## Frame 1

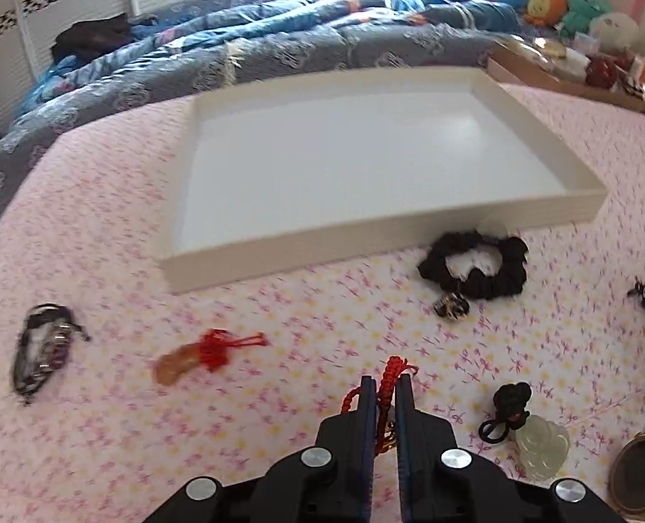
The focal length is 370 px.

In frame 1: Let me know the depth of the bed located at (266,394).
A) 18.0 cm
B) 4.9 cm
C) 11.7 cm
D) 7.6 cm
A
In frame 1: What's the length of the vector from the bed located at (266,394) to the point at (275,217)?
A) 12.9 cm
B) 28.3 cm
A
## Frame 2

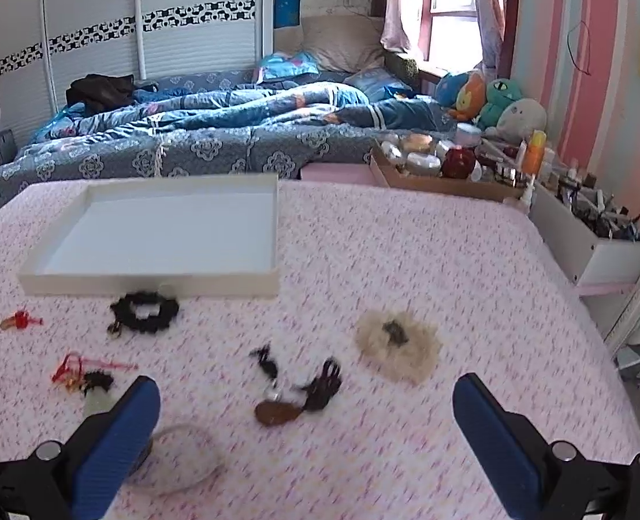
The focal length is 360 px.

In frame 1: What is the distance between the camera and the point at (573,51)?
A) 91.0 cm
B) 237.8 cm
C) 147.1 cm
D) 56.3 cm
D
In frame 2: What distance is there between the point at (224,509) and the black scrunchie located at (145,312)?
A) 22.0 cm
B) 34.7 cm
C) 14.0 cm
A
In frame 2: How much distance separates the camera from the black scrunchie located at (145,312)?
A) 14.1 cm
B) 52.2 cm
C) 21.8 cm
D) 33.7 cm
D
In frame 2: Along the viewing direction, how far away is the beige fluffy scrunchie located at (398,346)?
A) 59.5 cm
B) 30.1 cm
B
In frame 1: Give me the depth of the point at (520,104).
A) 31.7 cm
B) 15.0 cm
A
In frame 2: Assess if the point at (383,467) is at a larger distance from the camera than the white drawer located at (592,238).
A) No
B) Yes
A
